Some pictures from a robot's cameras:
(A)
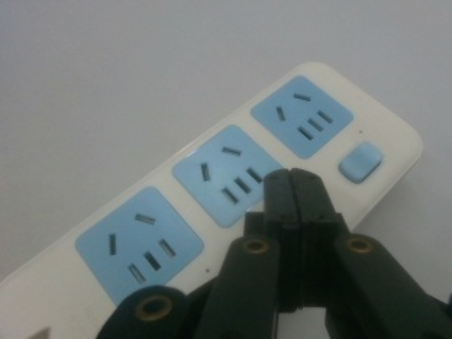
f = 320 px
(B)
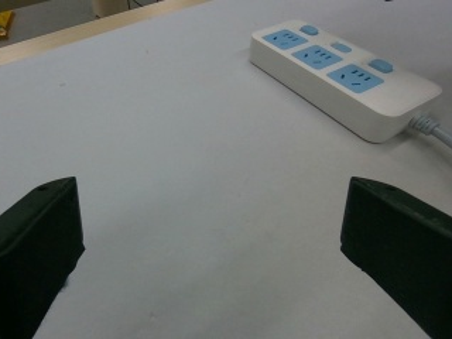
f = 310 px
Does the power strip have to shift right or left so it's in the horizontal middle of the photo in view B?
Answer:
Left
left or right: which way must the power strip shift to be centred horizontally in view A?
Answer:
Left
